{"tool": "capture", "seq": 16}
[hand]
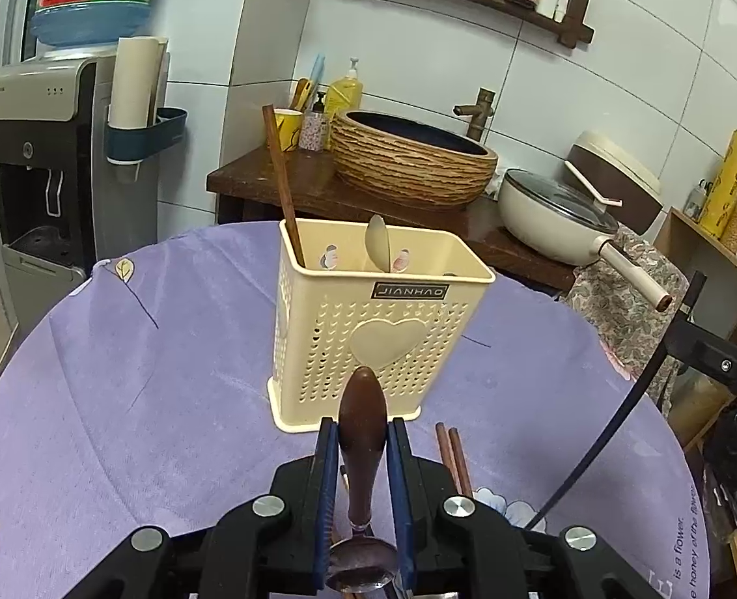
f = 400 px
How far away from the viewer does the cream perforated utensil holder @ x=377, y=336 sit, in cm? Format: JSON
{"estimate_cm": 27.0}

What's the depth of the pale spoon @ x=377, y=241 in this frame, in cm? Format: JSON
{"estimate_cm": 25.2}

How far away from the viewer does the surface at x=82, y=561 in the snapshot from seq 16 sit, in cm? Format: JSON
{"estimate_cm": 16.7}

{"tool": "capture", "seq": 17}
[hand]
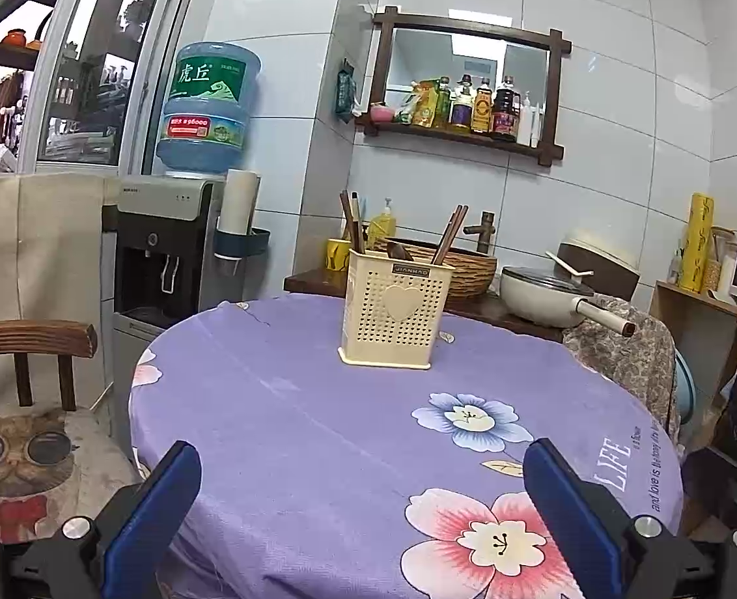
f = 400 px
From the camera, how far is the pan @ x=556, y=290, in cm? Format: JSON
{"estimate_cm": 96.5}

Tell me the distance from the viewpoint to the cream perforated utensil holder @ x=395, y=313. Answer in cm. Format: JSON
{"estimate_cm": 55.7}

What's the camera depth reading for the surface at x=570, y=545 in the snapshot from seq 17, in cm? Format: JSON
{"estimate_cm": 7.5}

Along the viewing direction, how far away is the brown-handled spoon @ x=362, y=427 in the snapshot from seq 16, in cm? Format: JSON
{"estimate_cm": 11.2}

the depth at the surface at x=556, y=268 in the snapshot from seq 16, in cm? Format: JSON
{"estimate_cm": 77.4}

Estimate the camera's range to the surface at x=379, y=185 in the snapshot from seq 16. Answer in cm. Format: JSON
{"estimate_cm": 79.1}

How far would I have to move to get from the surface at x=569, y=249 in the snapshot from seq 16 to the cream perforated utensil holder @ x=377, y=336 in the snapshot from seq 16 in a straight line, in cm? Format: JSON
{"estimate_cm": 63.0}

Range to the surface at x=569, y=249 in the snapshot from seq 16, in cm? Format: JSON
{"estimate_cm": 73.8}

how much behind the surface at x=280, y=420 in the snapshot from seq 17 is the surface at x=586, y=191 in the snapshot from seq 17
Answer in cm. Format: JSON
{"estimate_cm": 94.9}

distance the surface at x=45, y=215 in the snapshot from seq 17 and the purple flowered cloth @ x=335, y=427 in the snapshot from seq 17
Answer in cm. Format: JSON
{"estimate_cm": 94.4}

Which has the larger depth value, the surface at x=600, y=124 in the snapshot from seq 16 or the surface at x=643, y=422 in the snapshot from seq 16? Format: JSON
{"estimate": "surface at x=600, y=124 in the snapshot from seq 16"}

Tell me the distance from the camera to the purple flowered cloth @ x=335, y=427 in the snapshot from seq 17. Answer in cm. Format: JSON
{"estimate_cm": 38.4}

